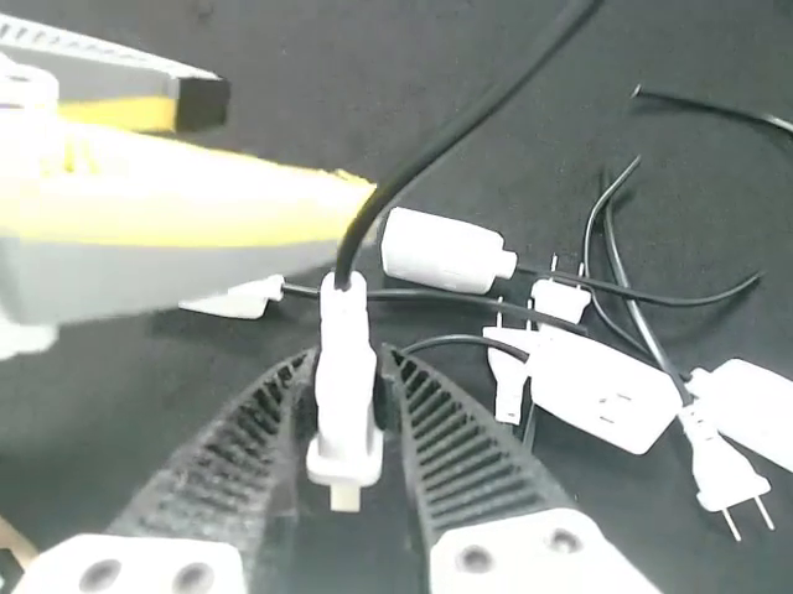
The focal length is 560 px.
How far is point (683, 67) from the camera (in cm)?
30.8
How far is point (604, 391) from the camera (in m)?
0.210
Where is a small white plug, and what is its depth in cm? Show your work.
Location: (727, 482)
Opposite edges: (698, 496), (742, 456)
Span in pixels = sqrt((742 - 698)^2 + (496 - 456)^2) = 59 px
True span: about 2.2 cm
Depth = focal length * true span / span in pixels = 560 * 2.2 / 59 = 20.9 cm
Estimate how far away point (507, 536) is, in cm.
7.7
